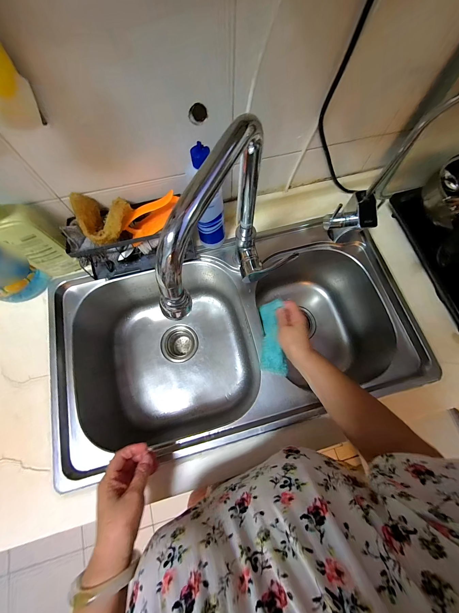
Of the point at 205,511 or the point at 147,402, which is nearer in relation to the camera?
the point at 205,511

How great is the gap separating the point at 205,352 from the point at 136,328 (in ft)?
0.72

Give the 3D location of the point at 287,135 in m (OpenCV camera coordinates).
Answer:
(0.113, -0.334, 0.448)

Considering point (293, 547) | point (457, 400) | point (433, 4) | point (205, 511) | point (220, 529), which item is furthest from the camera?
point (457, 400)

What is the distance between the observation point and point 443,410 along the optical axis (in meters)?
0.51

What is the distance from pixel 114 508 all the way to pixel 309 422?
33.5 centimetres

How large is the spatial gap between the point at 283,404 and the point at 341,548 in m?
0.26

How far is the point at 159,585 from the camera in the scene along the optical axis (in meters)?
0.23

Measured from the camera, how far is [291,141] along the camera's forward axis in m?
0.46

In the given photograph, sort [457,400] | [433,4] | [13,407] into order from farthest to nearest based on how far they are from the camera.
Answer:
[457,400], [13,407], [433,4]

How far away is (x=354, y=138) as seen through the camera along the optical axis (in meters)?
0.51

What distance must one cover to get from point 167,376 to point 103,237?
0.41m

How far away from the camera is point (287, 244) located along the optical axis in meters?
0.61

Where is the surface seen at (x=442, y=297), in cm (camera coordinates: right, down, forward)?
(47.1, -1.9, 50.8)

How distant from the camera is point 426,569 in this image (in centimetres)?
16.0

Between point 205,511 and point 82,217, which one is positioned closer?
point 205,511

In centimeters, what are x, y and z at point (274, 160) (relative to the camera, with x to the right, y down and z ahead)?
(9.5, -31.1, 48.7)

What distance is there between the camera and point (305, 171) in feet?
1.82

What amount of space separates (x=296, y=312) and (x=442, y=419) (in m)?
0.42

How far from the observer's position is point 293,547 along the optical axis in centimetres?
20.8

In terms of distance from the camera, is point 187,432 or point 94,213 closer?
point 94,213

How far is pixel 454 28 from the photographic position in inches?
13.68

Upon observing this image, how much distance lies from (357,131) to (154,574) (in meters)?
0.80
